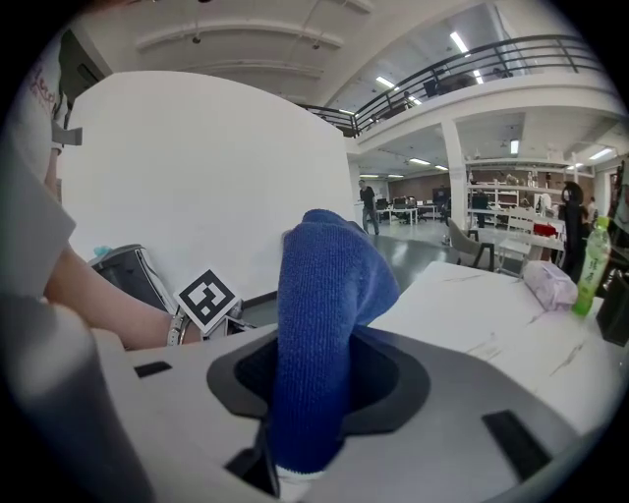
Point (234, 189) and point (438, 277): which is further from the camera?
point (234, 189)

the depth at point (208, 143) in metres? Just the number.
1.09

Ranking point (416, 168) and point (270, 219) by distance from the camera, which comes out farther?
point (416, 168)

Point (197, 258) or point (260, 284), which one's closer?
point (197, 258)

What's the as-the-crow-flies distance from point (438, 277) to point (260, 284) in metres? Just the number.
1.66

